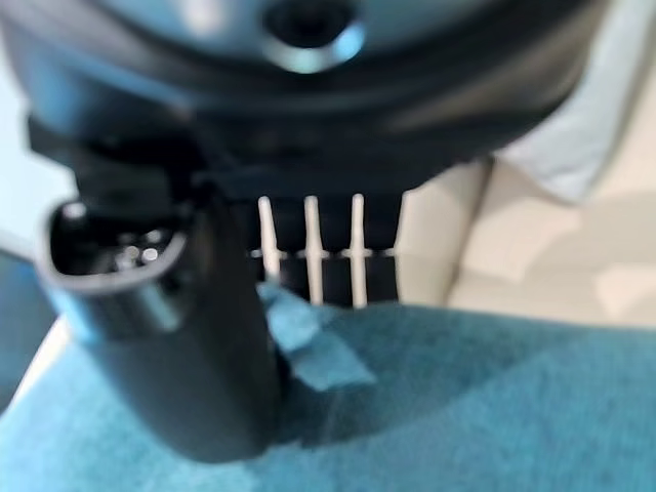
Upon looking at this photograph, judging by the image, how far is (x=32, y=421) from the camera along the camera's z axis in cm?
10.8

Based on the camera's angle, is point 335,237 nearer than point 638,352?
No

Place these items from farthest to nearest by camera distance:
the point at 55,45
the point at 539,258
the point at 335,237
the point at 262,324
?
the point at 539,258 → the point at 335,237 → the point at 262,324 → the point at 55,45

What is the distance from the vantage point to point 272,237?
0.136 meters

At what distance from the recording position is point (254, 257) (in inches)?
4.88

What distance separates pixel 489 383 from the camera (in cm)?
7.8

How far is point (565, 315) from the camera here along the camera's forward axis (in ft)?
0.854

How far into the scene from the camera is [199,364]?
0.219ft

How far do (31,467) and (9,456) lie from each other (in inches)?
0.51

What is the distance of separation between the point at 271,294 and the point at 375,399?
5.2cm

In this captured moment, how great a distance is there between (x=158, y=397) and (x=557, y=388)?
92 millimetres

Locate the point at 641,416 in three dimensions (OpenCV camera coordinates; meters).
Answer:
(0.068, 0.035, 0.066)

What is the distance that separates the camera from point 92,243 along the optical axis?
6.1 cm

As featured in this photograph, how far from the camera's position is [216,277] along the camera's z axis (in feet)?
0.208

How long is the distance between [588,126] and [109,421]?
1.243 feet

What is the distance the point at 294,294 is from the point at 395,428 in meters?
0.063

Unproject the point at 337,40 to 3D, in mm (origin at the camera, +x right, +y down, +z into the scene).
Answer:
(1, -28, 40)

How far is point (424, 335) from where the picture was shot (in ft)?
0.299

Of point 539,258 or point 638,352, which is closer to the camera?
point 638,352

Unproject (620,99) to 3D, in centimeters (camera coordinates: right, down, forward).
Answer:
(26.1, -14.0, 27.2)

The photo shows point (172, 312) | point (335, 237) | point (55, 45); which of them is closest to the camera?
point (55, 45)

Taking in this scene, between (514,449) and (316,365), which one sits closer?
(514,449)

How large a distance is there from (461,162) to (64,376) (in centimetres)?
15.1
